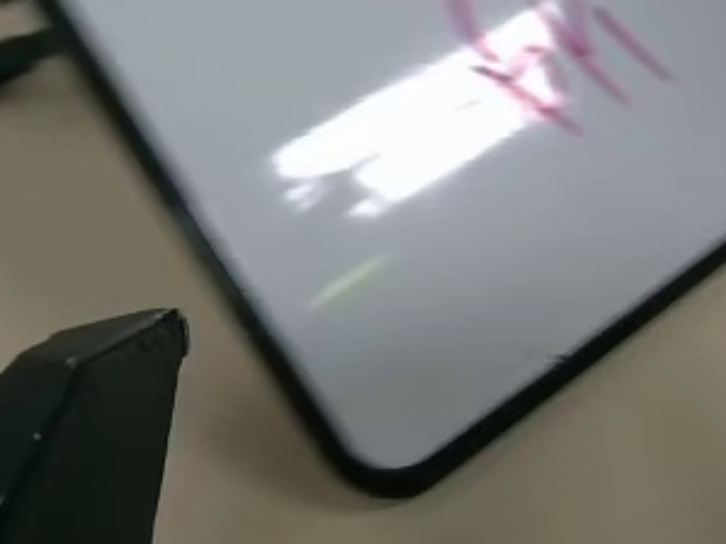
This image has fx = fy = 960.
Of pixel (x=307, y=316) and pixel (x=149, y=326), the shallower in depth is pixel (x=149, y=326).
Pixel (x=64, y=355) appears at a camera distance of 8.0 cm.
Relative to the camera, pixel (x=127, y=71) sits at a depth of 15.7 cm.
